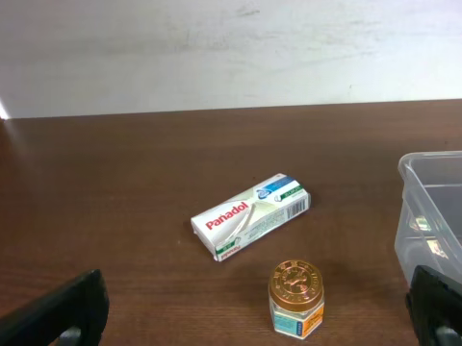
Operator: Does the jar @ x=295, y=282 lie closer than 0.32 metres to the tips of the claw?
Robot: yes
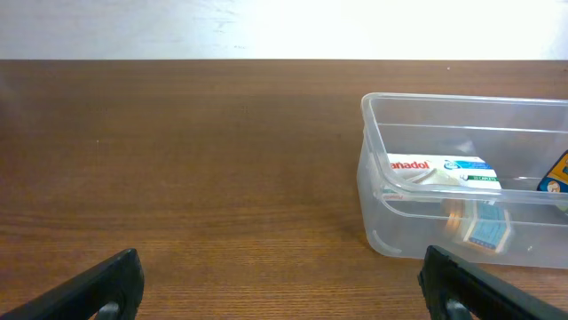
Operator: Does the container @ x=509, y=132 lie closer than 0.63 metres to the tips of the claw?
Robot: yes
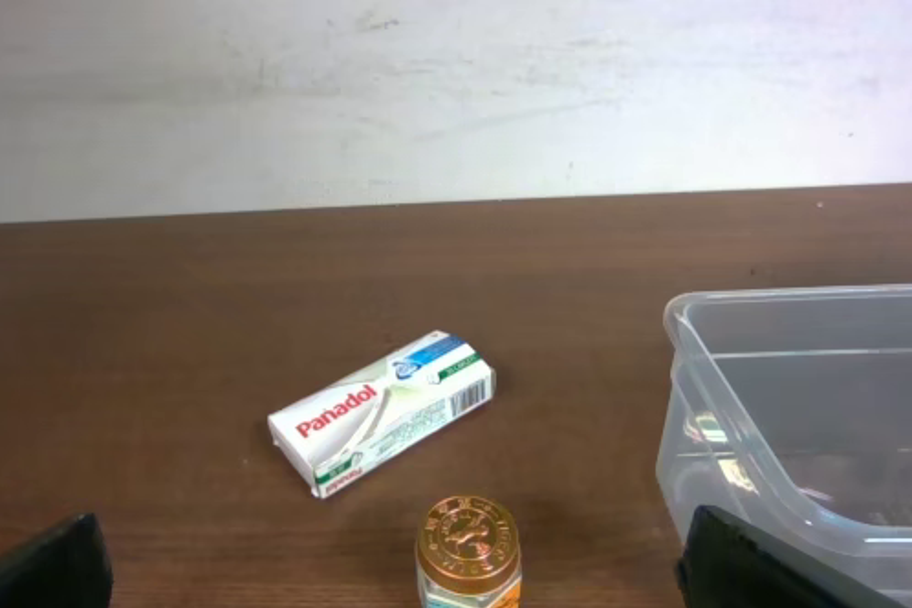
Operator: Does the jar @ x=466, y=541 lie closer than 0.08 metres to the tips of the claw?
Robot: no
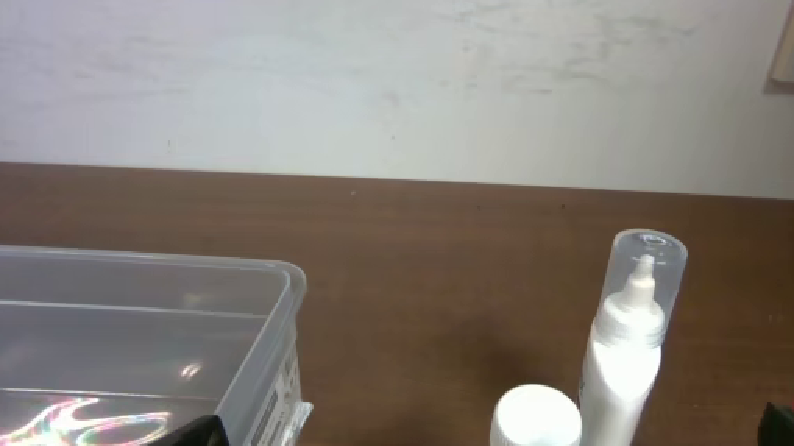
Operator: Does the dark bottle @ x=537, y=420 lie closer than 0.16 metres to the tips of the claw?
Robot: yes
